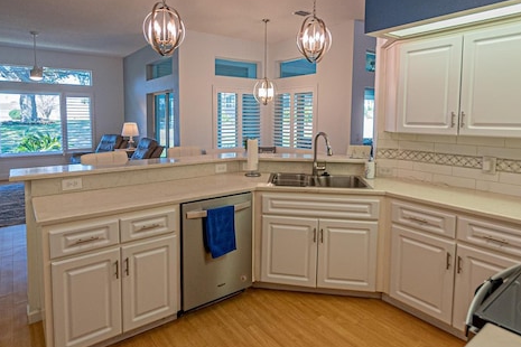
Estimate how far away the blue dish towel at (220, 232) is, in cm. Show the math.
Opposite edges: (219, 207), (220, 257)
Actual size ≈ 37.2 cm
Apparent size = √((220 - 219)² + (257 - 207)²) = 50 px
Focal length ≈ 320 px
Depth = focal length × actual size / apparent size = 320 × 37.2 / 50 = 238.1 cm
